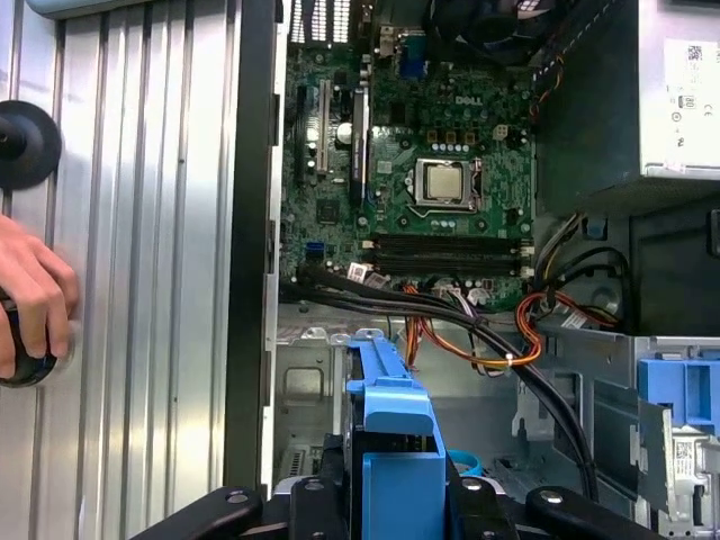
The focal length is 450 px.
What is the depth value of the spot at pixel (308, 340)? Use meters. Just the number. 0.279
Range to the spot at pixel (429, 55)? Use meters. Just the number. 0.382
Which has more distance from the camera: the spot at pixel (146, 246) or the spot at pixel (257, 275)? spot at pixel (146, 246)
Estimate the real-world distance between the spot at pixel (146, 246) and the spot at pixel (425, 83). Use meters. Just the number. 0.308
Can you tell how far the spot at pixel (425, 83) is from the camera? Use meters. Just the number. 0.426
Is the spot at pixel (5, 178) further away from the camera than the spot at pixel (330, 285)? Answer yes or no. Yes
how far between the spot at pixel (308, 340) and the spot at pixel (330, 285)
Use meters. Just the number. 0.075
